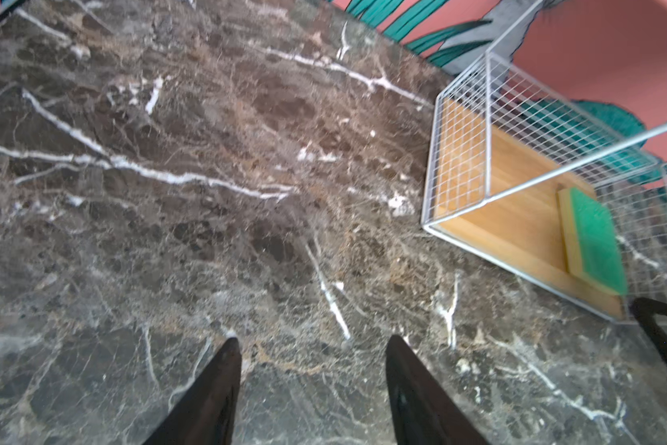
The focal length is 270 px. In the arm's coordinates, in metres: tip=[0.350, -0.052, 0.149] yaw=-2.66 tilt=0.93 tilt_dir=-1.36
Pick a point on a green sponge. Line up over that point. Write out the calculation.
Green sponge: at (593, 253)
Spot straight below the gripper: (249, 337)
Error right in the image ≈ 0.411 m
Error up in the image ≈ 0.081 m
Image right, in the arm's axes = (cos(yaw), sin(yaw)) = (cos(-2.66), sin(-2.66)) = (-0.886, -0.463)
Image up, in the arm's axes = (-sin(yaw), cos(yaw)) = (0.463, -0.886)
Move = error right * image right + error up * image up = 0.411 * (-0.886, -0.463) + 0.081 * (0.463, -0.886) = (-0.327, -0.262) m
New position = tip + move = (0.350, -0.052) + (-0.327, -0.262) = (0.023, -0.314) m
Length of the move = sqrt((-0.327)^2 + (-0.262)^2) = 0.419 m
Lined up already (within 0.02 m)? 0.419 >= 0.02, so no
